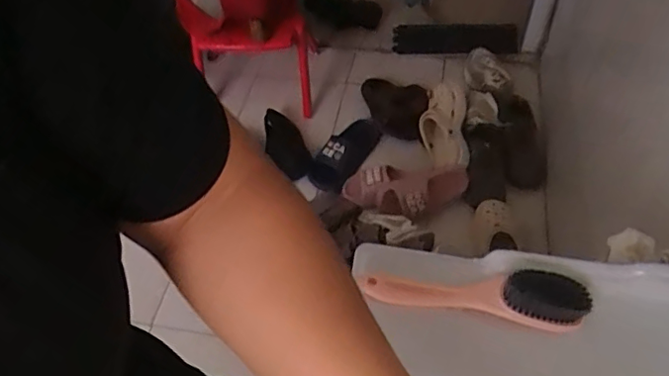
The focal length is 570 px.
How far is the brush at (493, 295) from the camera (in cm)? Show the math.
Edge pixels: (358, 277), (584, 316)
Real size across the line of sight ≈ 19.7 cm
Apparent size = √((584 − 358)² + (316 − 277)²) = 229 px
Depth = focal length × real size / apparent size = 570 × 19.7 / 229 = 49.0 cm
